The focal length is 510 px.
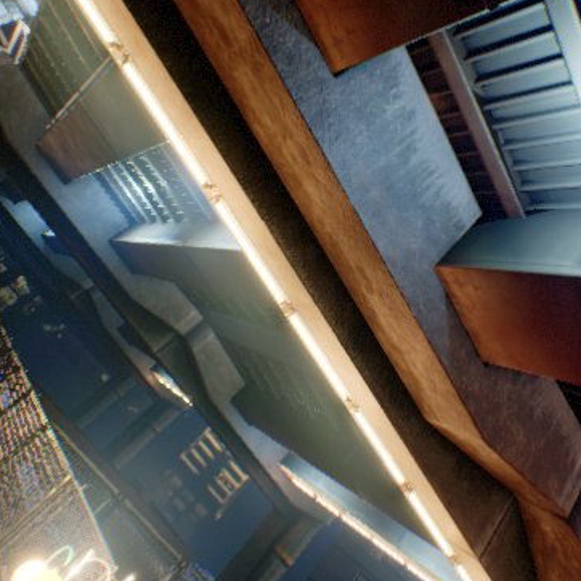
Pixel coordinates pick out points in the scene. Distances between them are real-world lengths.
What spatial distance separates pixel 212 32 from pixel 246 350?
2328cm

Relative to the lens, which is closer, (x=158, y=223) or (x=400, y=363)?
(x=400, y=363)

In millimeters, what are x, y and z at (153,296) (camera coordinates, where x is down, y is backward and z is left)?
(40, -28166, 6988)

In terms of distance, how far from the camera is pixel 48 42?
19.5m

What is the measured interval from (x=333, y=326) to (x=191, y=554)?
117ft

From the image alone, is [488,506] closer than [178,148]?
No

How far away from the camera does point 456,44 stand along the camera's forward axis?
6582mm

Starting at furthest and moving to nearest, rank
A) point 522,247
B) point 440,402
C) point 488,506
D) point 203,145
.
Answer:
point 488,506, point 440,402, point 203,145, point 522,247

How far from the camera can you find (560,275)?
6118mm

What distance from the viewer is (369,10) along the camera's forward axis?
18.0ft

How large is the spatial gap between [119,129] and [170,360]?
18.0 m

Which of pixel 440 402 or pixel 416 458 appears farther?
pixel 416 458

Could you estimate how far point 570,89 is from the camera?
5811mm

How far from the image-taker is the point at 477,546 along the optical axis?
11225 millimetres

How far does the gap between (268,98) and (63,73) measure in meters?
16.7

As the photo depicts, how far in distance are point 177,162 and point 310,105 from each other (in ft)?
38.2

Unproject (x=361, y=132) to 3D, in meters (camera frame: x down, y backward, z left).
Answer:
(-2.24, -6.90, -1.01)

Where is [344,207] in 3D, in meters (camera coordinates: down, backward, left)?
(-1.20, -7.15, -0.77)

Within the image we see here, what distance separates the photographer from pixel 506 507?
11673mm

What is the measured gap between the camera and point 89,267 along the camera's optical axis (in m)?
27.8

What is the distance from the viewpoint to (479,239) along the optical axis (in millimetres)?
7763

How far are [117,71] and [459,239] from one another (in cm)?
904

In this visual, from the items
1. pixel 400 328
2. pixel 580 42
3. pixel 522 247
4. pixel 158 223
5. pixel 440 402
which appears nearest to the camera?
pixel 580 42
